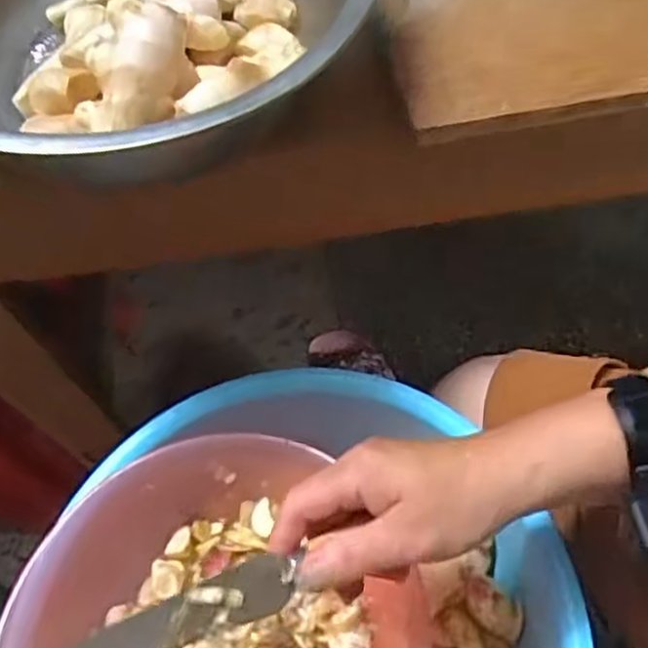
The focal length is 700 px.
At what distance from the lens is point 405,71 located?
47.0 cm

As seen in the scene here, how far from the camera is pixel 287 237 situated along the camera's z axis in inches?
20.73

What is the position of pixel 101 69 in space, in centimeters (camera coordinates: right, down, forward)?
(-13.2, -15.2, 40.6)

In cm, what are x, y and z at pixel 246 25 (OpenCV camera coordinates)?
(-5.8, -22.3, 49.8)

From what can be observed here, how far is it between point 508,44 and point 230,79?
0.213 metres

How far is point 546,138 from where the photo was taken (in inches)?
18.77

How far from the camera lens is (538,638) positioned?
48.7 centimetres

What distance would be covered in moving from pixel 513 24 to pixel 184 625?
0.439m

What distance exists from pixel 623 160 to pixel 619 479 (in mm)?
264

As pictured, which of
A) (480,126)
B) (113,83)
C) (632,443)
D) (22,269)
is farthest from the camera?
(22,269)

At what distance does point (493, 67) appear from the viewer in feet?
1.530

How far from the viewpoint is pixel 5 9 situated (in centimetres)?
48.2

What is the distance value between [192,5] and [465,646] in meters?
0.472

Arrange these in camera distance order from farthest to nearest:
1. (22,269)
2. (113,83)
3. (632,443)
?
(22,269), (113,83), (632,443)

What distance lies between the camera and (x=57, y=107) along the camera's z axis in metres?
0.440

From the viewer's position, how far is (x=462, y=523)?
354mm

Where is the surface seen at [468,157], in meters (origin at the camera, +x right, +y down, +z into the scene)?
(0.103, -0.118, 0.478)

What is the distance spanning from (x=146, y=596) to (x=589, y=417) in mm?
346

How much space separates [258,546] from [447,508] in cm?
22.7

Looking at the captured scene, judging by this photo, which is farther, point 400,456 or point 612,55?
point 612,55

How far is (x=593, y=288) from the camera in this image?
1303mm

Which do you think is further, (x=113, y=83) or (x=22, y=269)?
(x=22, y=269)

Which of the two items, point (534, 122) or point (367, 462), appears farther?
point (534, 122)
